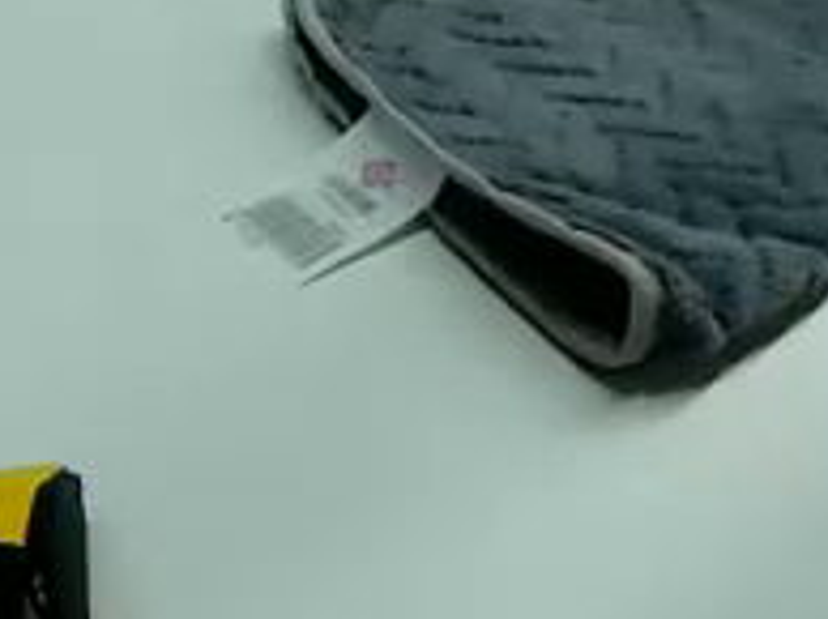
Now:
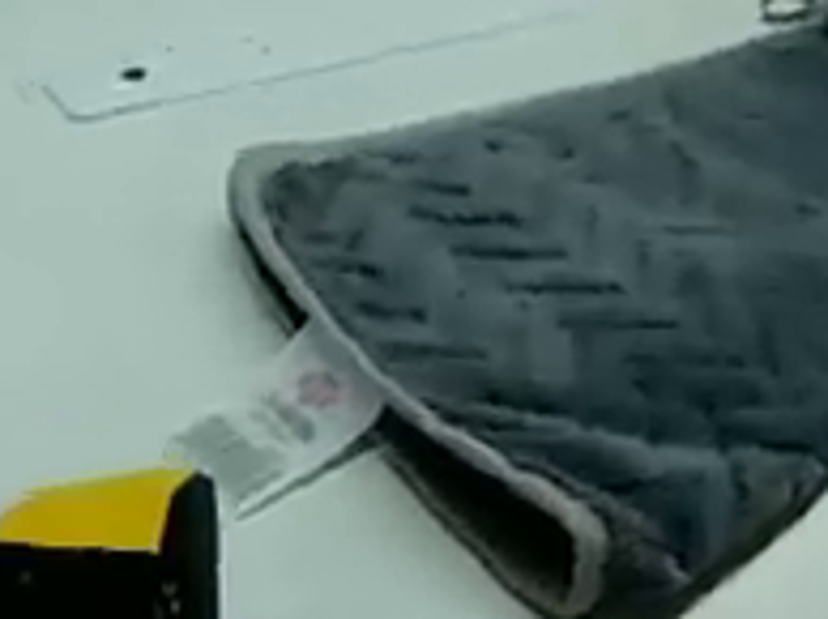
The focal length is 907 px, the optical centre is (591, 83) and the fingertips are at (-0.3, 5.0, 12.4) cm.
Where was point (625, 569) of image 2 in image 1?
[675, 320]
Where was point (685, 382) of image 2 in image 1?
[711, 183]
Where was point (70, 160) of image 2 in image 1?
out of view
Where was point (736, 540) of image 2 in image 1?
[764, 312]
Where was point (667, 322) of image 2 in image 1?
[691, 136]
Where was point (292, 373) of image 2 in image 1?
[354, 159]
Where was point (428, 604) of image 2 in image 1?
[488, 357]
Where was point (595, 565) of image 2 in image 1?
[649, 313]
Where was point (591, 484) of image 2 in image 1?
[641, 245]
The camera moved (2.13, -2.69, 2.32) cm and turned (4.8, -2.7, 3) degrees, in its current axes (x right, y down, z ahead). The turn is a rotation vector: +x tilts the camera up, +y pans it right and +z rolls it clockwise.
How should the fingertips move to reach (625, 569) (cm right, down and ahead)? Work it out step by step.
In image 1: (675, 320)
Lens distortion: too large to triangulate
Depth by eye ≈ 14.7 cm
Right of the camera ≈ 0.6 cm
Down from the camera ≈ 8.8 cm
From the fingertips = (right, down, depth) − fingertips = (0.6, 8.8, 14.7) − (-0.3, 5.0, 12.4) = (0.9, 3.8, 2.3) cm
Is that point where the fingertips would close? no
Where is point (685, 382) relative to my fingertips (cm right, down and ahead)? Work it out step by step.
In image 1: (711, 183)
Lens distortion: too large to triangulate
Depth by eye ≈ 20.0 cm
Right of the camera ≈ 2.1 cm
Down from the camera ≈ 6.9 cm
From the fingertips = (right, down, depth) − fingertips = (2.1, 6.9, 20.0) − (-0.3, 5.0, 12.4) = (2.4, 1.9, 7.6) cm
Is that point where the fingertips would close? no
